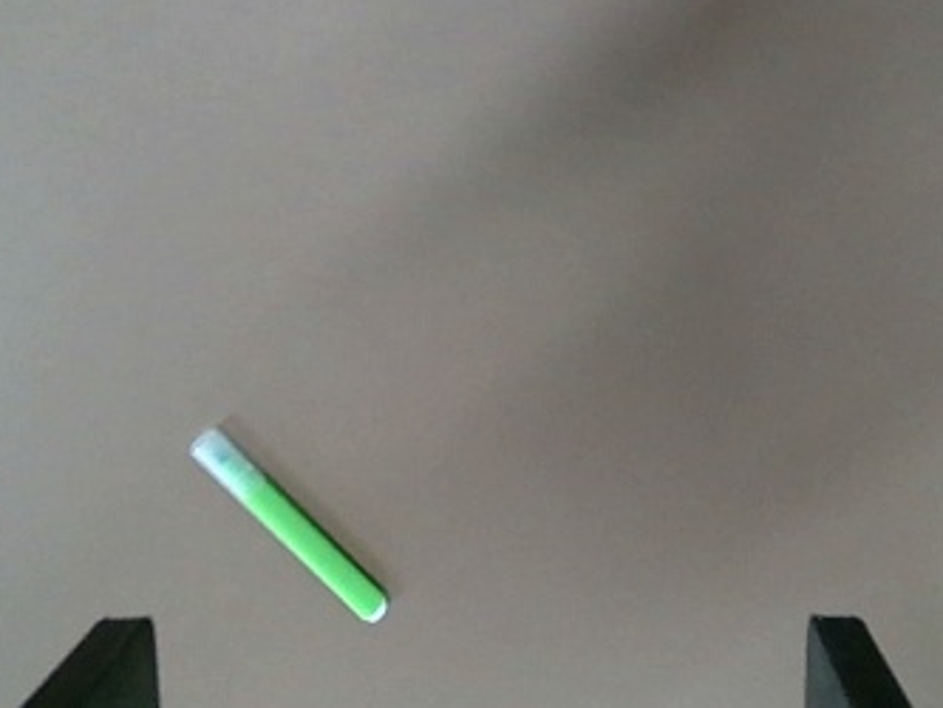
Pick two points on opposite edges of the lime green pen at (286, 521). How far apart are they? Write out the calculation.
Real span ≈ 13.2 cm
Opposite edges: (199, 437), (383, 614)
Span in pixels = √((383 − 199)² + (614 − 437)²) = 255 px
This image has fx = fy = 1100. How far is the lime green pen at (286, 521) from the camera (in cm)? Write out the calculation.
Depth = focal length × real span / span in pixels = 1100 × 13.2 / 255 = 56.9 cm
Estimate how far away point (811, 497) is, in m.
0.529
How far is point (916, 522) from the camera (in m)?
0.534
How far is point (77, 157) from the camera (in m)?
0.465
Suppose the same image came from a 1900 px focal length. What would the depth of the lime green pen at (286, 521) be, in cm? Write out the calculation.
Depth = focal length × real span / span in pixels = 1900 × 13.2 / 255 = 98.4 cm
